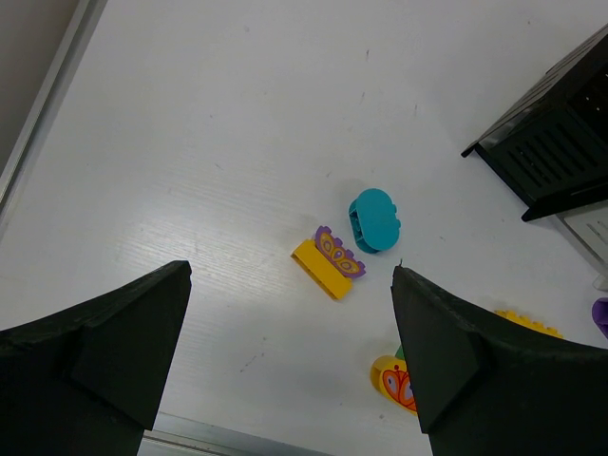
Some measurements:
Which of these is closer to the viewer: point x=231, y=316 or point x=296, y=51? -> point x=231, y=316
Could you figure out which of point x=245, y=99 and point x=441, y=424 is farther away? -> point x=245, y=99
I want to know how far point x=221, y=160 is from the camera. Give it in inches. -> 15.5
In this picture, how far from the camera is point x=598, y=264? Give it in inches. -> 16.3
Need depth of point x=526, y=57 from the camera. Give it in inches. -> 18.3
